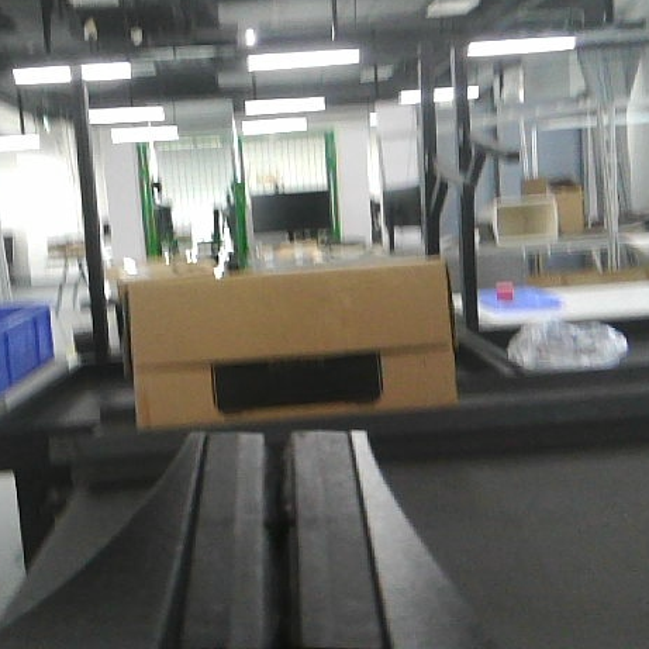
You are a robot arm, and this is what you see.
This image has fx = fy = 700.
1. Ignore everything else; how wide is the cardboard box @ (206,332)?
about 20.3 cm
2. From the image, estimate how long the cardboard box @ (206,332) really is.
about 44.9 cm
